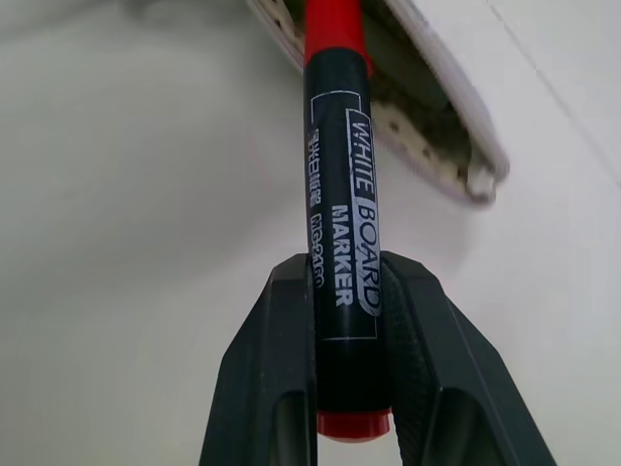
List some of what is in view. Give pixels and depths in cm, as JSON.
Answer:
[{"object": "red marker", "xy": [335, 192], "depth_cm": 9.1}]

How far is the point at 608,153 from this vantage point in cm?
28.1

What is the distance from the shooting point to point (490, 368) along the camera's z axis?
0.200ft

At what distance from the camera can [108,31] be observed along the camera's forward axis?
17.2 cm

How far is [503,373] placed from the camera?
6.1 centimetres

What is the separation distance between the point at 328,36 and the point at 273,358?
3.38 inches

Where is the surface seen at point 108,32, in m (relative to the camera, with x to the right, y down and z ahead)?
(-0.090, -0.089, 0.172)

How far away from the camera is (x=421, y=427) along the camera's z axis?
0.062 metres

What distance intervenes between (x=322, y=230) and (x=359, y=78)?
0.044 meters

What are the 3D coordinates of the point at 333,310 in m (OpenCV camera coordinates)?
(0.005, 0.016, 0.081)

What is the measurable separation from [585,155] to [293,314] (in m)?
0.287

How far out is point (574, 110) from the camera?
28.3cm

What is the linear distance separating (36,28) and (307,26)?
127 mm

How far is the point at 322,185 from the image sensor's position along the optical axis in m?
0.093

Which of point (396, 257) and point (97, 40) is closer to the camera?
point (396, 257)

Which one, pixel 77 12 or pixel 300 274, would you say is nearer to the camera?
pixel 300 274

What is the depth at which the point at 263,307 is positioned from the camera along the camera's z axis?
0.229 feet

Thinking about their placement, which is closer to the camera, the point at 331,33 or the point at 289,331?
the point at 289,331
